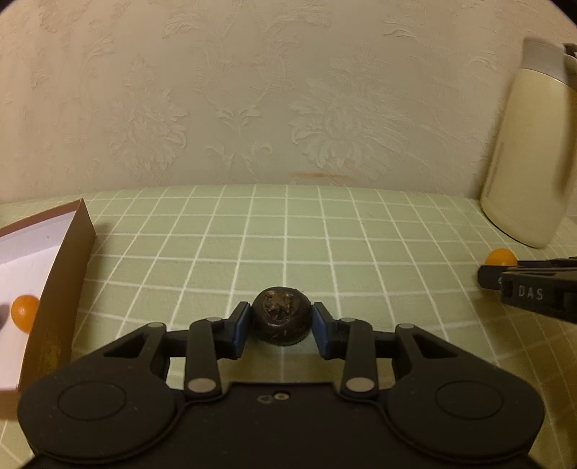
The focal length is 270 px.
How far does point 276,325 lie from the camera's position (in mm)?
137

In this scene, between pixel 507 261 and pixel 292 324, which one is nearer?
pixel 292 324

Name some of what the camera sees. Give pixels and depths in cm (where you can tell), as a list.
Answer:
- dark brown round fruit [281, 319]: 13.8 cm
- brown box [61, 289]: 15.2 cm
- orange fruit [25, 312]

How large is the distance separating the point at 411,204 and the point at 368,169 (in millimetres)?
76

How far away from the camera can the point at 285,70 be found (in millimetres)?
261

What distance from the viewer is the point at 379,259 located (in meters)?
0.215

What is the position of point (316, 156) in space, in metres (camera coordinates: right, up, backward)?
(0.043, 0.109, -0.325)

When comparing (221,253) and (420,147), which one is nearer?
(221,253)

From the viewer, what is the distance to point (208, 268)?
0.204m

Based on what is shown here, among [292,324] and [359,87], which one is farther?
[359,87]

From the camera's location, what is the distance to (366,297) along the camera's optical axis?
0.183 meters

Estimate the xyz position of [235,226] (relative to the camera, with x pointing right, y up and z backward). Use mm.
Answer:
(-44, 16, -249)

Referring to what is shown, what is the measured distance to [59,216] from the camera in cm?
20.9

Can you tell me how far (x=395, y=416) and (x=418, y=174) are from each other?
0.355 metres

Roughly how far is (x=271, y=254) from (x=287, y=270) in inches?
0.89

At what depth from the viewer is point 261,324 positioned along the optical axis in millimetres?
139

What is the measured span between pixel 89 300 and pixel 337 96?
1.068 ft

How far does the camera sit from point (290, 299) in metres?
0.145
